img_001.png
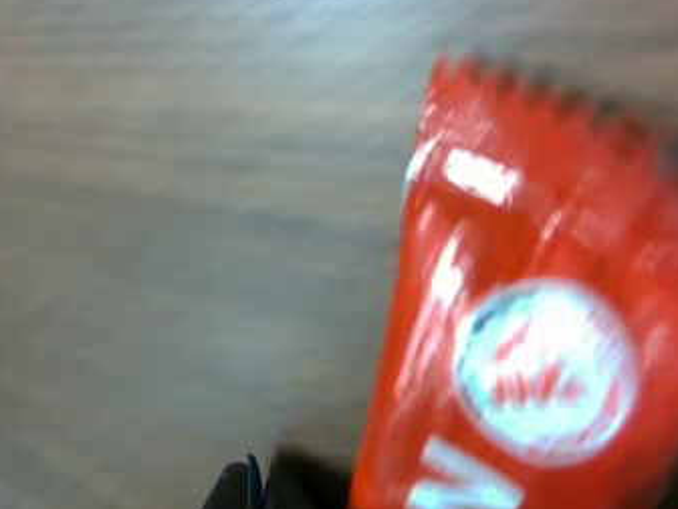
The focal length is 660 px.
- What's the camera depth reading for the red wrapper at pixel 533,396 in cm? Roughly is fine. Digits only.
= 6
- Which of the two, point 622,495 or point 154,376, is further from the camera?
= point 154,376
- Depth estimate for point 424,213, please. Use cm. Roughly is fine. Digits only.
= 6
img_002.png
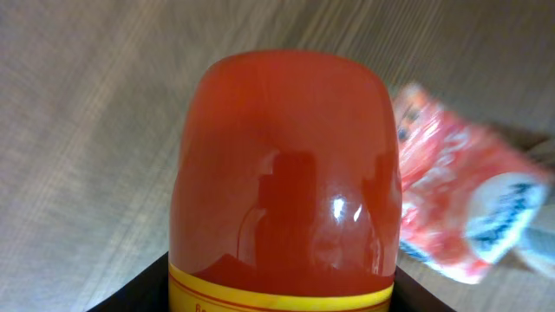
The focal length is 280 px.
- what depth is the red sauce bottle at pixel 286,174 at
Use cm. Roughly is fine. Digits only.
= 6
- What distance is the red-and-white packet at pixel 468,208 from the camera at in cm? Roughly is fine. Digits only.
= 11
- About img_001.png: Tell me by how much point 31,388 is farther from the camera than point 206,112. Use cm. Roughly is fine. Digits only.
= 4
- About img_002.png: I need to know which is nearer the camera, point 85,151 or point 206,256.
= point 206,256
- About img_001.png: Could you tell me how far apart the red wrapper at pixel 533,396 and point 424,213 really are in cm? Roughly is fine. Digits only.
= 2
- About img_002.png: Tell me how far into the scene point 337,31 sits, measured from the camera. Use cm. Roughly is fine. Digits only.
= 14
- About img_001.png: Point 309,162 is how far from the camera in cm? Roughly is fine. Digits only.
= 8
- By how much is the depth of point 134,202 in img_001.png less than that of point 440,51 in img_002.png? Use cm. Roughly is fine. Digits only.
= 4
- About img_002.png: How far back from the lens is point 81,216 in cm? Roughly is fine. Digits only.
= 13
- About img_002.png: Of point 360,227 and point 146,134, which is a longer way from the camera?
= point 146,134
